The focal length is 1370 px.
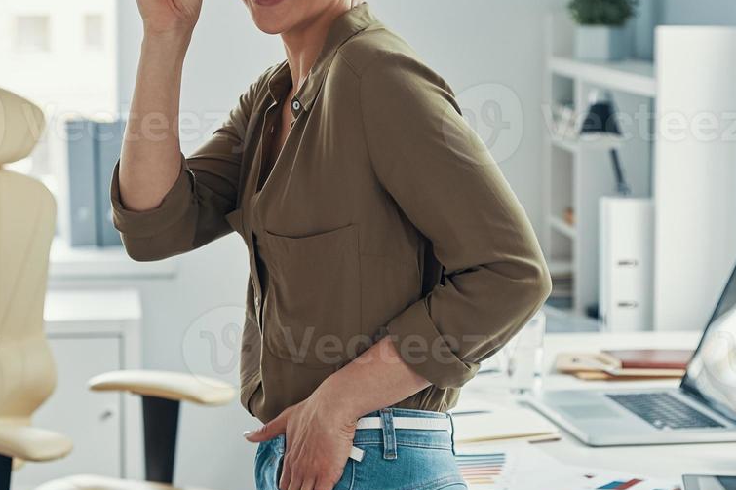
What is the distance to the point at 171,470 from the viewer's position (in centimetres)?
250

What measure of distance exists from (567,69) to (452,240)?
2.04 m

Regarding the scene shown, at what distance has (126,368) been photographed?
2.89 metres

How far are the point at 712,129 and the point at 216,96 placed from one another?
3.68 ft

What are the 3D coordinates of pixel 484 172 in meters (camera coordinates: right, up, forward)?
(0.10, 0.06, 1.17)

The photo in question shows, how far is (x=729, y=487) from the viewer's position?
1.73 metres

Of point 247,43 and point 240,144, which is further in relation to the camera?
point 247,43

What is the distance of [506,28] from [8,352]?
1468 mm

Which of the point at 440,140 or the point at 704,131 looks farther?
the point at 704,131

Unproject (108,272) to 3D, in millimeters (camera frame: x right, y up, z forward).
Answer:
(-605, -64, 3181)

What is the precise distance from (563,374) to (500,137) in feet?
3.58

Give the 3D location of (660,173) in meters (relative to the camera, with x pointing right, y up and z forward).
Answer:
(0.55, 0.13, 2.60)

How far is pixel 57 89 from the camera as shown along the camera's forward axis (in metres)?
3.45

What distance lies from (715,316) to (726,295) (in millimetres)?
41

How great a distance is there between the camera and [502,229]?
45.8 inches

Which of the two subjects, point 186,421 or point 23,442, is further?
point 186,421

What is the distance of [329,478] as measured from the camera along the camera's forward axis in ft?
4.01

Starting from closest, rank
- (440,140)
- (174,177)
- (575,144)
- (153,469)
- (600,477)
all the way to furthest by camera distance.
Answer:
(440,140), (174,177), (600,477), (153,469), (575,144)

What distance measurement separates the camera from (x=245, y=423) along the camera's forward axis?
10.5 ft

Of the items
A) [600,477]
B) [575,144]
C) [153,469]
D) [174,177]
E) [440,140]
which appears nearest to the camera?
[440,140]

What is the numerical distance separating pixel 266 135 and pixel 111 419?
1.65 meters

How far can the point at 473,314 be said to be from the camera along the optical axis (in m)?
1.17

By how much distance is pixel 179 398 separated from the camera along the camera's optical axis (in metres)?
2.45
